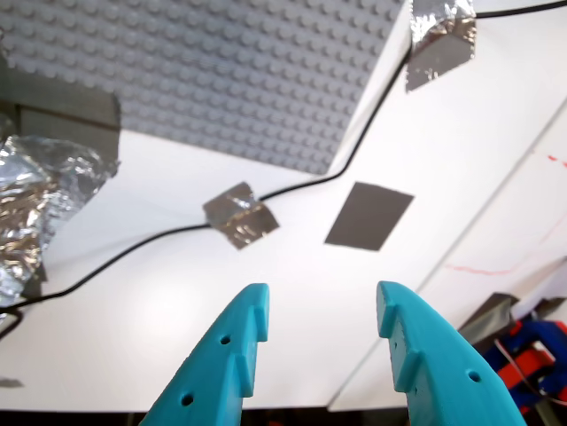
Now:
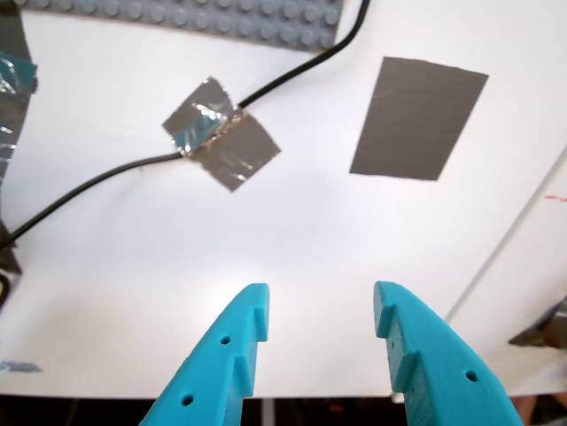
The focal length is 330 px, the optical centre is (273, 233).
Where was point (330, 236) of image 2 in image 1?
[304, 283]
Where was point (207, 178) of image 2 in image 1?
[224, 241]
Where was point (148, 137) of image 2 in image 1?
[188, 213]
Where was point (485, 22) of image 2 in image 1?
[415, 168]
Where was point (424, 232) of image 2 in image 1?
[367, 283]
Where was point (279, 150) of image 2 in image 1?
[279, 226]
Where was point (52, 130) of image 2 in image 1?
[115, 202]
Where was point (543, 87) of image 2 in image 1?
[446, 204]
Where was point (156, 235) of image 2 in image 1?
[172, 278]
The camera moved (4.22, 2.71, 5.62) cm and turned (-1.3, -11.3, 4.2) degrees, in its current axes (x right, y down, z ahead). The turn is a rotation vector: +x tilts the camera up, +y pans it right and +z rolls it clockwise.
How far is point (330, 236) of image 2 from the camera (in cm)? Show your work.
Same point in image 1: (304, 283)
Lens distortion: small
Without the rotation = (304, 283) rotated by (1.3, 11.3, -4.2) degrees = (375, 272)
Disparity in x = 375 - 330 = 45 px
Pixels from centre = 375 - 273 = 102 px
Depth = (focal length * move right - pixels from centre * move ahead) / disparity = (330 * 4.22 - 102 * 5.62) / 45 = (1392.6 - 573.24) / 45 = 819.36 / 45 = 18.2 cm
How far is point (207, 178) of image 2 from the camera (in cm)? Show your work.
Same point in image 1: (224, 241)
Lens distortion: small
Without the rotation = (224, 241) rotated by (1.3, 11.3, -4.2) degrees = (290, 235)
Disparity in x = 290 - 207 = 83 px
Pixels from centre = 290 - 273 = 17 px
Depth = (focal length * move right - pixels from centre * move ahead) / disparity = (330 * 4.22 - 17 * 5.62) / 83 = (1392.6 - 95.54) / 83 = 1297.06 / 83 = 15.6 cm
